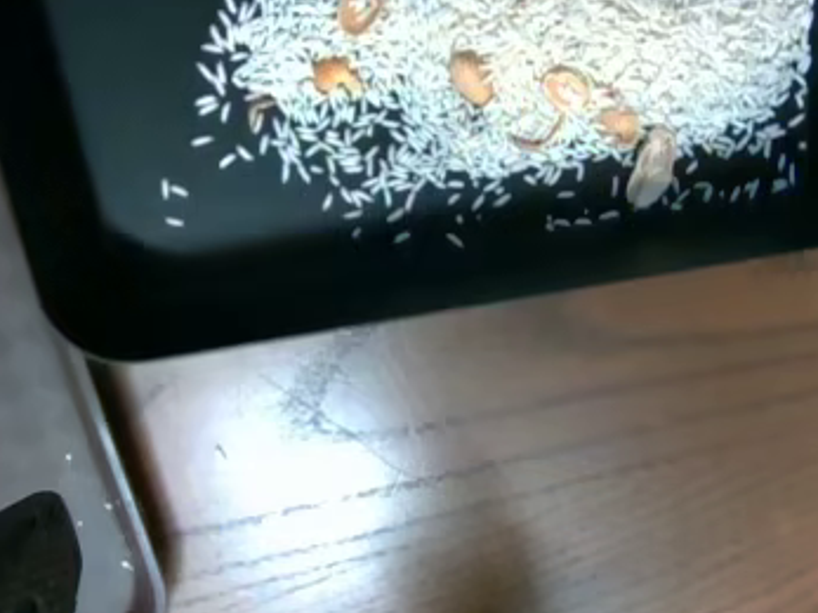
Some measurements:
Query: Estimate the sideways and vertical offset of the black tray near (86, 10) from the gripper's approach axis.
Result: left 11.3 cm; up 4.8 cm
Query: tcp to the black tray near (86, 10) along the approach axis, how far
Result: 18.2 cm
